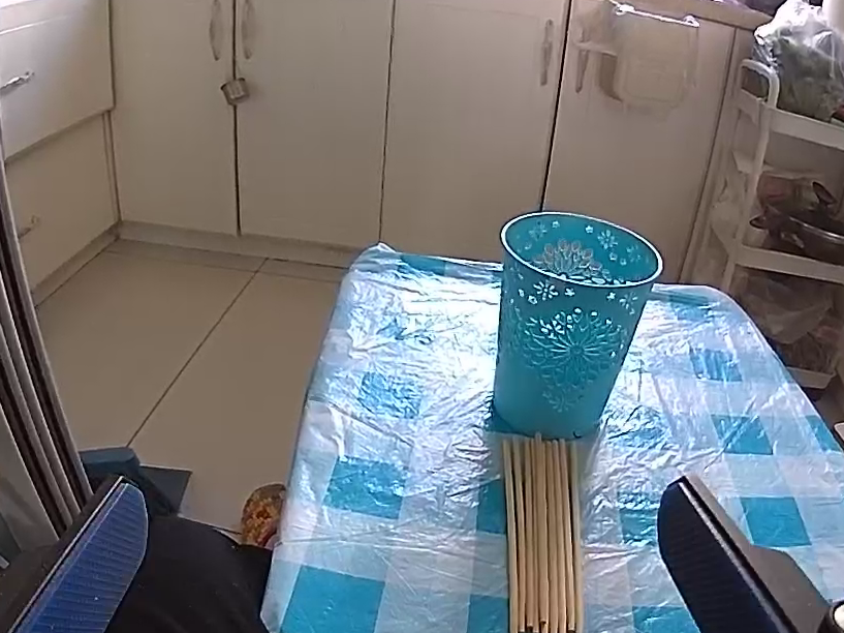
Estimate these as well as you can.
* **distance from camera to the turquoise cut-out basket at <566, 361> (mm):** 473
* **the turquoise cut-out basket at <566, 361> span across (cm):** 11
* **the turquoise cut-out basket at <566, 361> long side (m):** 0.19
